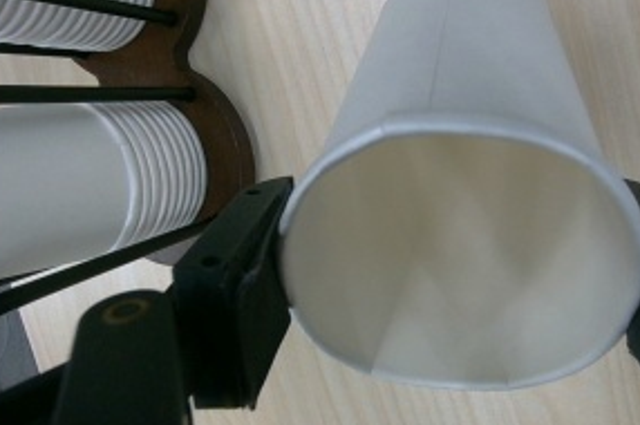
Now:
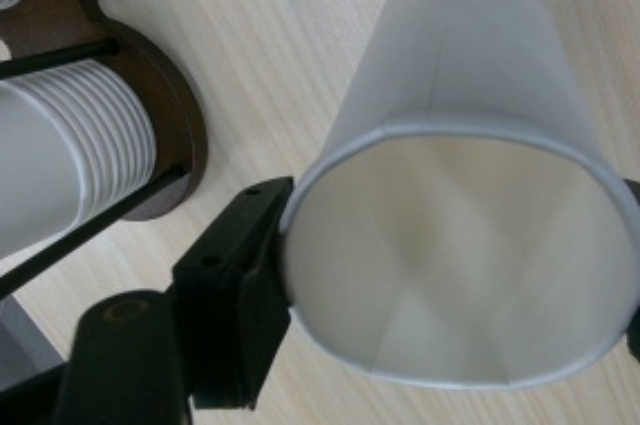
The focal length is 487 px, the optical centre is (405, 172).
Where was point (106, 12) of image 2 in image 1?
[193, 65]
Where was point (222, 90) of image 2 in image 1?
[280, 149]
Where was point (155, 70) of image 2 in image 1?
[223, 121]
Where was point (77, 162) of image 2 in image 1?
[130, 190]
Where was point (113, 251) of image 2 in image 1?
hidden
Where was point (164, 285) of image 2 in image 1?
hidden
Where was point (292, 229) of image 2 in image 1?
on the gripper
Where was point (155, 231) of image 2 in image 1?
hidden
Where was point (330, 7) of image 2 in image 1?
hidden
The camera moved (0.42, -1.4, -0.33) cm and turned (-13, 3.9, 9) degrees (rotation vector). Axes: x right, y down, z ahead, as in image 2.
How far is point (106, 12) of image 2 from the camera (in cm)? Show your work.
In image 1: (193, 65)
Lens distortion: small
Without the rotation = (193, 65) rotated by (13, -3.9, -9) degrees = (110, -22)
Shift in y = -22 - 12 = -34 px
Pixels from centre = -22 - 172 = -194 px
Depth = (focal length · move down - pixels from centre · move ahead) / shift = (487 · (-1.4) - (-194) · (-0.33)) / (-34) = (-681.8 - 64.02) / (-34) = -745.82 / (-34) = 21.9 cm
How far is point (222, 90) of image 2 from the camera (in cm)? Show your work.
In image 1: (280, 149)
Lens distortion: small
Without the rotation = (280, 149) rotated by (13, -3.9, -9) degrees = (228, 58)
Shift in y = 58 - 90 = -32 px
Pixels from centre = 58 - 172 = -114 px
Depth = (focal length · move down - pixels from centre · move ahead) / shift = (487 · (-1.4) - (-114) · (-0.33)) / (-32) = (-681.8 - 37.62) / (-32) = -719.42 / (-32) = 22.5 cm
